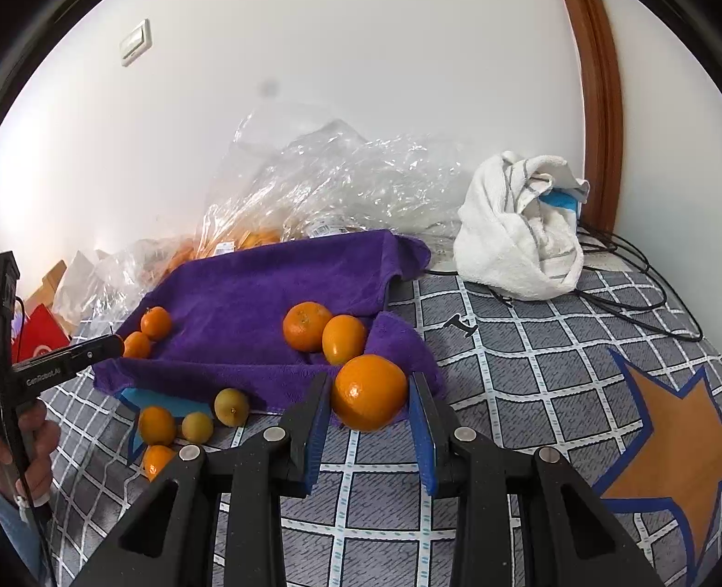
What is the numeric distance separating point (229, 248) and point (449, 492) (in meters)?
0.441

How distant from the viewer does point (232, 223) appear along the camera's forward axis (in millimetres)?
445

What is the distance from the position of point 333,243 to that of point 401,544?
0.303m

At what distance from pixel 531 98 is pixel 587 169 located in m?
0.163

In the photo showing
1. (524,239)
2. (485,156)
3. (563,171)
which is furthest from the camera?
(485,156)

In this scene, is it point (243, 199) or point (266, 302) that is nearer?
point (266, 302)

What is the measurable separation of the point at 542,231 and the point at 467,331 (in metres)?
0.125

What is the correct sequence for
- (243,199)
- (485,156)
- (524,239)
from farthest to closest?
(243,199)
(485,156)
(524,239)

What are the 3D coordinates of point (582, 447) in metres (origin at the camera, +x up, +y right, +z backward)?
(-0.085, 0.124, -0.106)

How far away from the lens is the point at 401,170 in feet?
1.249

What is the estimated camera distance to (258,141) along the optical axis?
0.406 m

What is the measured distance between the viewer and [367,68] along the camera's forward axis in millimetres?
330

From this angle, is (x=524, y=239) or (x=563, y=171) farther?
(x=563, y=171)

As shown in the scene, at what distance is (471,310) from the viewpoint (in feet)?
0.726

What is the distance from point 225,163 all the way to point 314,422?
19.47 inches

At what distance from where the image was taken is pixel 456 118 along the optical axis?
0.362 metres

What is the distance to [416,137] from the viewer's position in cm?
38.8

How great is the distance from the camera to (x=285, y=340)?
0.224m

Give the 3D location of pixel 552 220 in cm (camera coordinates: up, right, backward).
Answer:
(8.0, 20.0, -24.3)

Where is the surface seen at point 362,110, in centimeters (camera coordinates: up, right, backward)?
(28.1, 0.0, -37.2)

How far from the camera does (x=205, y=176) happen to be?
1.462 ft

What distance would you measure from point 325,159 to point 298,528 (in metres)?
0.442

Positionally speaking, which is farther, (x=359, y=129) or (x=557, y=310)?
(x=359, y=129)
